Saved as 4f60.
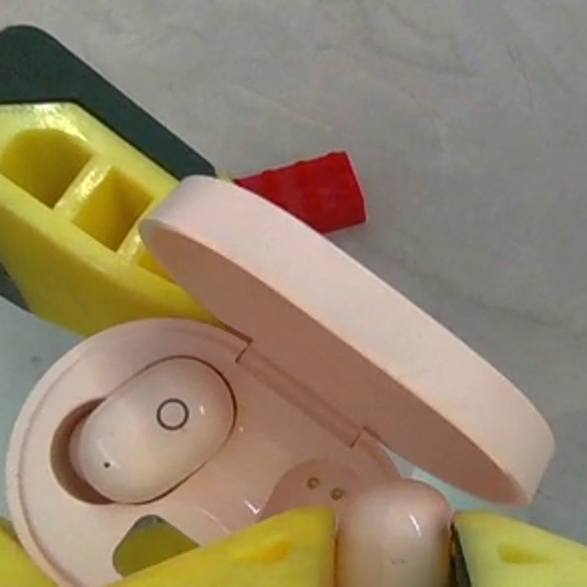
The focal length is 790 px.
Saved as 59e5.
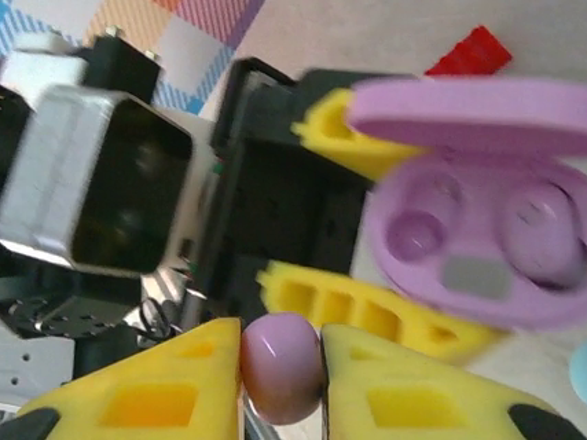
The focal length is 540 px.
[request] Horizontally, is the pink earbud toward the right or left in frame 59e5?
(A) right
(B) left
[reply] A
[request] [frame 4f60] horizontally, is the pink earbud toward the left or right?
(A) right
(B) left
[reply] B
